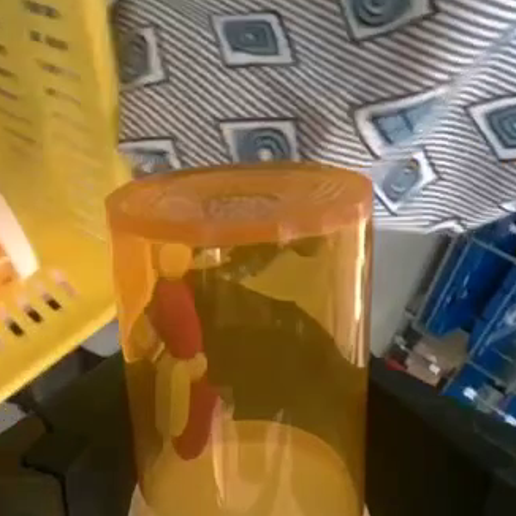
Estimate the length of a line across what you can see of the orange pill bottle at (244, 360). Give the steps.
True span ~ 3.7 cm
Edges: (126, 361), (368, 360)
Apparent span = sqrt((368 - 126)**2 + (361 - 360)**2) = 242 px
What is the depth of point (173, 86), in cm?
11.7
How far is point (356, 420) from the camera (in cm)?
7.9
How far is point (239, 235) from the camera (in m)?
0.065
